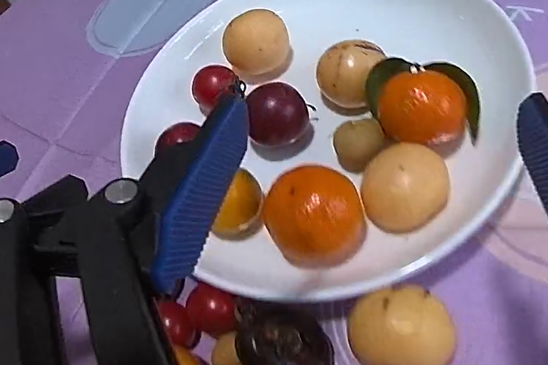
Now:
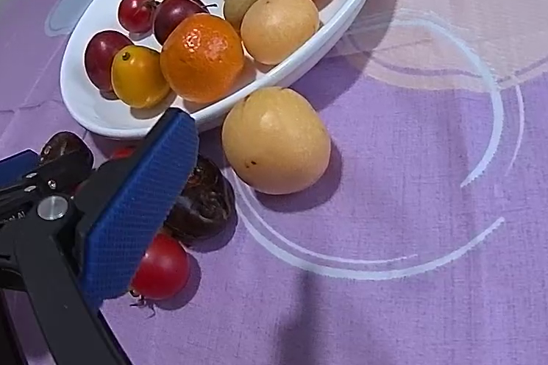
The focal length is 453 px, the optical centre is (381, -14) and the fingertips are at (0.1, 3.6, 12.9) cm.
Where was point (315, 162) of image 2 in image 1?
[440, 359]
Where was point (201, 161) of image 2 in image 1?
[302, 321]
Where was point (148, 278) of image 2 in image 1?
out of view
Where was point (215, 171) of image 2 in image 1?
[314, 328]
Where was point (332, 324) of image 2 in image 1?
out of view
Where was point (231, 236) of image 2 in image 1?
out of view
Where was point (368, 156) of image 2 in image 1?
[482, 341]
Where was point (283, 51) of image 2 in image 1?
[409, 220]
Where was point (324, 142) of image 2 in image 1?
[452, 340]
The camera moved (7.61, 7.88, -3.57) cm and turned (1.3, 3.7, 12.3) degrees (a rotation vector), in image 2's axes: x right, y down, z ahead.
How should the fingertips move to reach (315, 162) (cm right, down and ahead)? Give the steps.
In image 1: (440, 359)
Lens distortion: too large to triangulate
Depth by eye: about 17.1 cm
Right of the camera: about -2.7 cm
Down from the camera: about 7.1 cm
Offset = (right, down, depth) - fingertips = (-2.7, 7.1, 17.1) - (0.1, 3.6, 12.9) = (-2.8, 3.5, 4.2) cm
Would closing now pinch that exact spot? no
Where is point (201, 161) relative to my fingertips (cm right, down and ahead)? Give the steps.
In image 1: (302, 321)
Lens distortion: too large to triangulate
Depth by eye: about 18.8 cm
Right of the camera: about -8.4 cm
Down from the camera: about 8.2 cm
Offset = (right, down, depth) - fingertips = (-8.4, 8.2, 18.8) - (0.1, 3.6, 12.9) = (-8.5, 4.6, 5.9) cm
Would closing now pinch that exact spot? no
